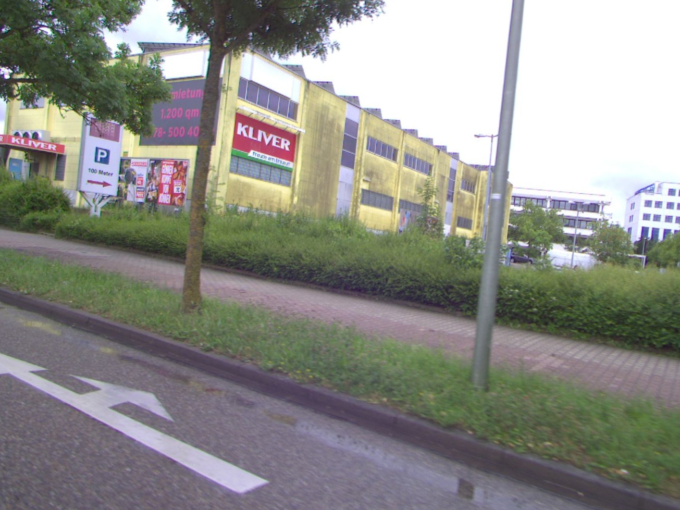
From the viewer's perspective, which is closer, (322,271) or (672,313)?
(672,313)

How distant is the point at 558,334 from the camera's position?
9.93 meters

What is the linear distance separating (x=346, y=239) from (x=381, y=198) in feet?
107

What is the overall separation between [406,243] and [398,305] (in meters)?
3.18

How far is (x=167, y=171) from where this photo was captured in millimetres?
31315

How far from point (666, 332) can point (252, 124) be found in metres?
28.4

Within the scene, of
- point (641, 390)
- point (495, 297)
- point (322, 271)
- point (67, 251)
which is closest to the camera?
point (495, 297)

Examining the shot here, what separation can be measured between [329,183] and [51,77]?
2828cm

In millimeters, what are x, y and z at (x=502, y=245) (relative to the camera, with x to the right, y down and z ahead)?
(1687, -98, 5219)

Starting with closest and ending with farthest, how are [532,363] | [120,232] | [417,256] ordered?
1. [532,363]
2. [417,256]
3. [120,232]

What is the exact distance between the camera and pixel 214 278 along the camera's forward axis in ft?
44.3

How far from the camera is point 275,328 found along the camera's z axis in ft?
22.1

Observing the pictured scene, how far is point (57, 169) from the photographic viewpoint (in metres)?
42.6

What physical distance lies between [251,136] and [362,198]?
532 inches

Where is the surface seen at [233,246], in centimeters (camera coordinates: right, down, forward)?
(-311, -26, 1557)

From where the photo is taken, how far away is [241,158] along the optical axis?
108 feet

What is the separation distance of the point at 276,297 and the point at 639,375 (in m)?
7.11

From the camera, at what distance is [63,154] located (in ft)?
138

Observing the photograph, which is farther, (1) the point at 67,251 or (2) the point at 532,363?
(1) the point at 67,251

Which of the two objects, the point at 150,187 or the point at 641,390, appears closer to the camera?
the point at 641,390

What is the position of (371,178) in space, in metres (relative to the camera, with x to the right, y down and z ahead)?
(2.80, -6.43, 44.81)

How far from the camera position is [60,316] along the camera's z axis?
7.96 m

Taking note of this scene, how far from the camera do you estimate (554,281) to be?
10.5 meters
